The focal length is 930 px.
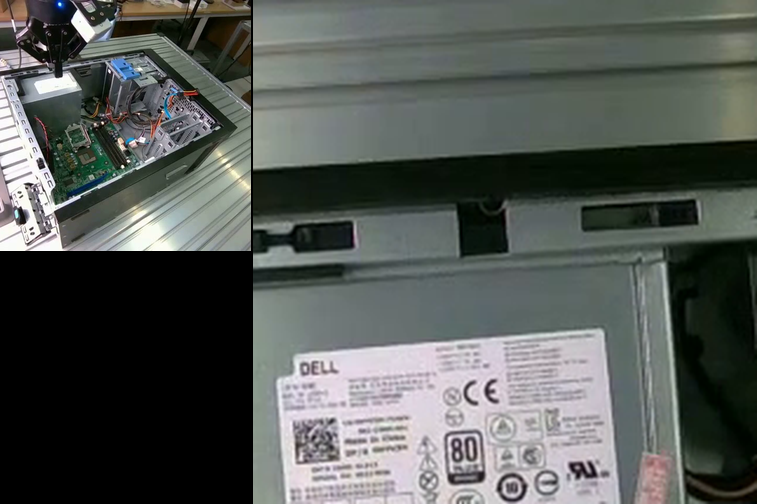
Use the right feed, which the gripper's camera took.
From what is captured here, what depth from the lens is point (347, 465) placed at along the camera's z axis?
0.687 ft

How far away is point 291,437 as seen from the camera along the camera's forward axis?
0.208 meters

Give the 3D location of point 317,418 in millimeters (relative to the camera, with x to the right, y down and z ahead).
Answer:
(-43, 38, 210)

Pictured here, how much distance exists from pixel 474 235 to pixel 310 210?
0.122 feet

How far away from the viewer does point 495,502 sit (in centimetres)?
21.2

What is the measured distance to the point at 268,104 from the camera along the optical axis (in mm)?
376

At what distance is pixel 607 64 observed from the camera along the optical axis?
39.5 centimetres

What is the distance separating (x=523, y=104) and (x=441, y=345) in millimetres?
193

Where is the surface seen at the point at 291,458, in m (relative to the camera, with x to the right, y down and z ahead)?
(-0.049, 0.048, 0.208)

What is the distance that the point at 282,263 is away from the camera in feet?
0.669

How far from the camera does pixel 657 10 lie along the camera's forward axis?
0.400 m

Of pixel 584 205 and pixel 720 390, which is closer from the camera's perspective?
pixel 584 205

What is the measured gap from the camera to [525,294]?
0.219 meters

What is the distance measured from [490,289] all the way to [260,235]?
5.4 centimetres

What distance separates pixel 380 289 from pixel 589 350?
0.167 feet

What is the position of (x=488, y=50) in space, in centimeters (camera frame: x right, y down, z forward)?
(-0.8, -8.2, 38.9)

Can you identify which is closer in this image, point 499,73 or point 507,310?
point 507,310

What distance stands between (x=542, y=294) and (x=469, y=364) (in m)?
0.024

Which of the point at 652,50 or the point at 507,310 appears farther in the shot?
the point at 652,50

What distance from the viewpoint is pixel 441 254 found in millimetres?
209
